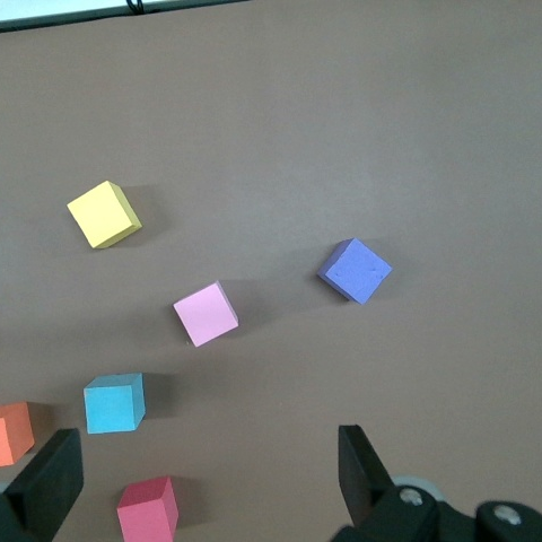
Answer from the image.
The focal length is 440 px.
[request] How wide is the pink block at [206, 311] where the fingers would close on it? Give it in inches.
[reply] The pink block at [206, 311]: about 2.4 in.
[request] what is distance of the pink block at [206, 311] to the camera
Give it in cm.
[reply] The camera is 53.5 cm from the pink block at [206, 311].
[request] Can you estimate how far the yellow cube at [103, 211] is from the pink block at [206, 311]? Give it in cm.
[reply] Somewhere around 17.5 cm.
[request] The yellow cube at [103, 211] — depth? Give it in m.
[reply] I'd say 0.534 m.
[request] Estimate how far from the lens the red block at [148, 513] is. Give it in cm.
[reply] Estimated at 54.9 cm.
